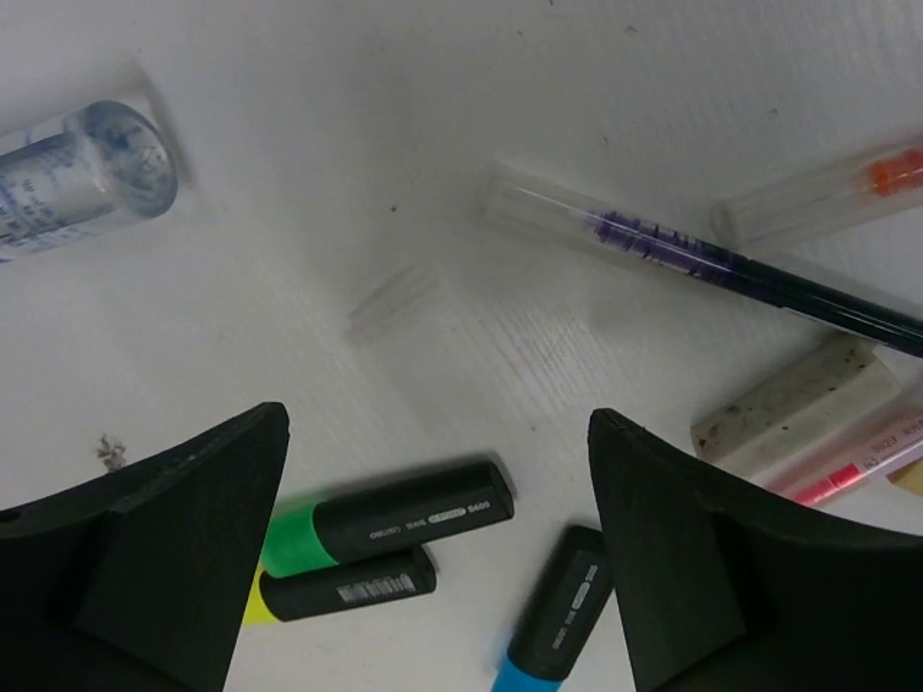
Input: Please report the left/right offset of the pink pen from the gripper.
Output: 5.2 inches to the right
